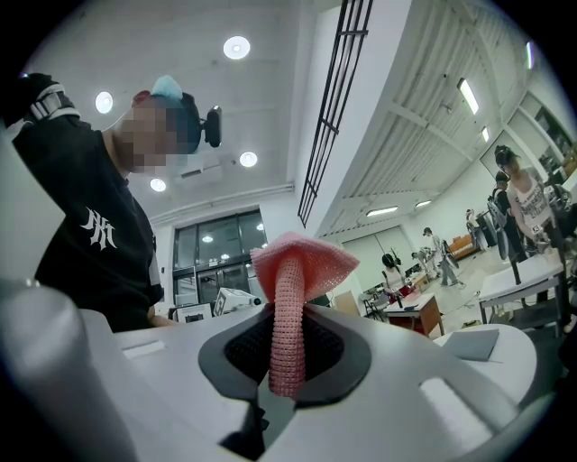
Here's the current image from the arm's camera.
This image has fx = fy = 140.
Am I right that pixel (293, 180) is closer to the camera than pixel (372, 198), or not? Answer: no
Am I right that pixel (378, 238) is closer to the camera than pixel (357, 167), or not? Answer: no
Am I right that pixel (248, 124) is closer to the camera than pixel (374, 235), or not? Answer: yes
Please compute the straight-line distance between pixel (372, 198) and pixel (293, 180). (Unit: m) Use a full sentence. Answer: The vector from pixel (372, 198) to pixel (293, 180) has a length of 2.90 meters.
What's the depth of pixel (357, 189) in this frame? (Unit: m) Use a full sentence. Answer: From the lens, pixel (357, 189) is about 2.66 meters away.
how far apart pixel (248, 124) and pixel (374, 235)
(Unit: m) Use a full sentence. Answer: As the crow flies, pixel (248, 124) to pixel (374, 235) is 5.93 meters.
